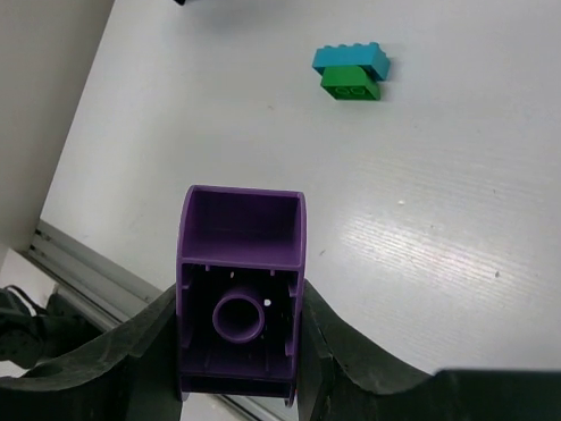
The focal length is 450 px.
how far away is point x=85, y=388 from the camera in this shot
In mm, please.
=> 58
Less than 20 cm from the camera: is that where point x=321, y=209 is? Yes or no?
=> No.
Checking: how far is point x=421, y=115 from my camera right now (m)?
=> 0.388
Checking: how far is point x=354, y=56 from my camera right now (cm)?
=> 40.5
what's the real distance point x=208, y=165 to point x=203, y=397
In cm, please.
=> 25.9
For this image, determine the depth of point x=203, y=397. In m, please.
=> 0.441
